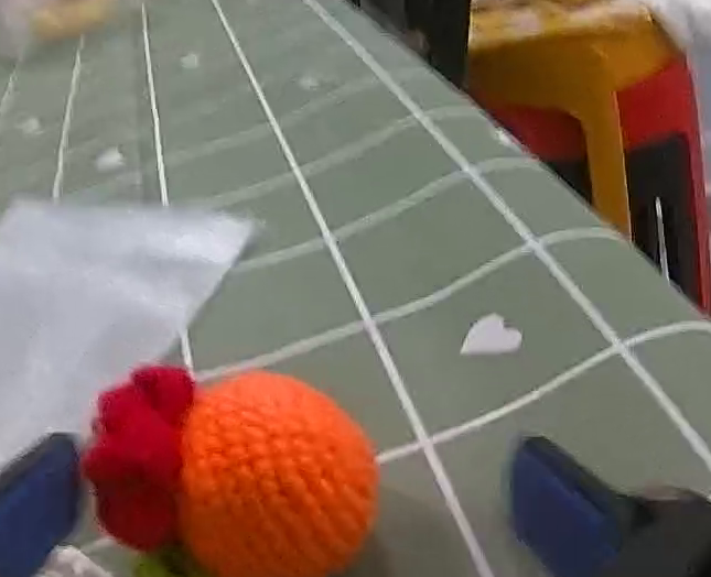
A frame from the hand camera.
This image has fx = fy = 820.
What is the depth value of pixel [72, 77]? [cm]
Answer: approximately 45.8 cm
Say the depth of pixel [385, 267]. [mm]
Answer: approximately 228 mm
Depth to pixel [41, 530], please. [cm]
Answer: approximately 10.7 cm
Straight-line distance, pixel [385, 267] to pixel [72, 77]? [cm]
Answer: approximately 31.2 cm
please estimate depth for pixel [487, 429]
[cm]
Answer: approximately 17.3 cm
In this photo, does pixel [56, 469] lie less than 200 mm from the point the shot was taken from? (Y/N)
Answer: Y
